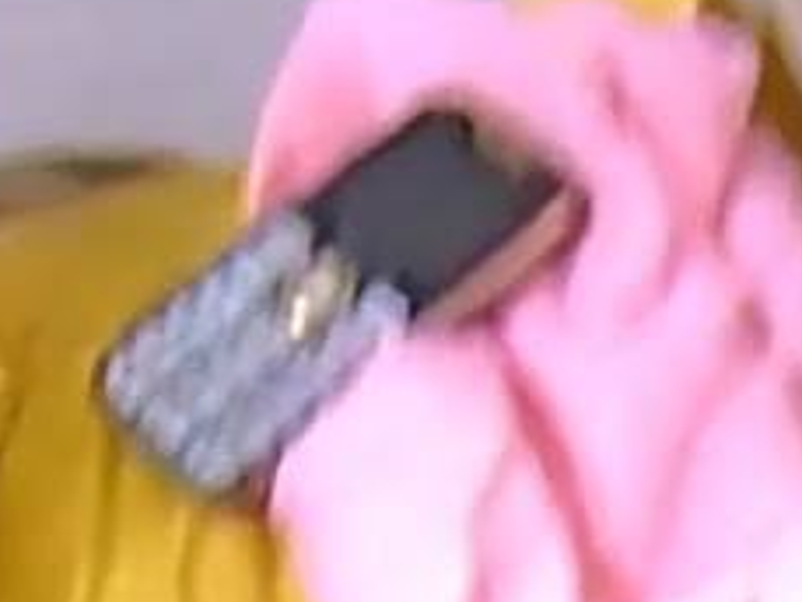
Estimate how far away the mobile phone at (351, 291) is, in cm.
53.2
